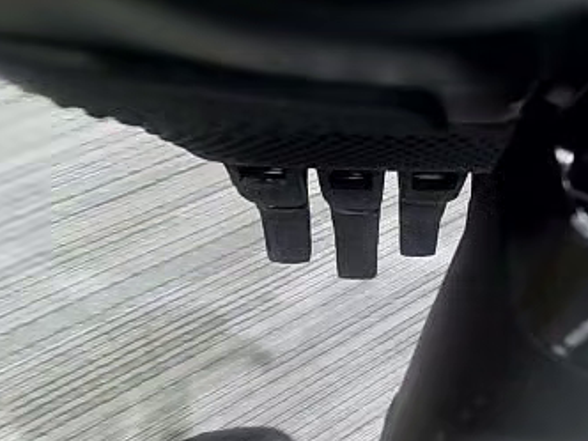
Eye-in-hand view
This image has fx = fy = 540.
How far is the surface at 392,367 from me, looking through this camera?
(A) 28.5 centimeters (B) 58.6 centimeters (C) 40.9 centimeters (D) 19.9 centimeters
(B) 58.6 centimeters
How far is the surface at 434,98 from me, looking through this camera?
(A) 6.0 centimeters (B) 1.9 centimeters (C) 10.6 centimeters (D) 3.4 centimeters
(A) 6.0 centimeters
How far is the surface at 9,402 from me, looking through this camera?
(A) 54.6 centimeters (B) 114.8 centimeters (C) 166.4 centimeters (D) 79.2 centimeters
(A) 54.6 centimeters
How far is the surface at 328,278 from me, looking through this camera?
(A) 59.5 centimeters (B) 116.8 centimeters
(A) 59.5 centimeters
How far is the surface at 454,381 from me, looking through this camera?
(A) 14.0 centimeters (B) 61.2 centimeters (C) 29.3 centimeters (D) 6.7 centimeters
(D) 6.7 centimeters
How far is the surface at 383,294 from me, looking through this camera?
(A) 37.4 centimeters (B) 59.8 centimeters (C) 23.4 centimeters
(B) 59.8 centimeters
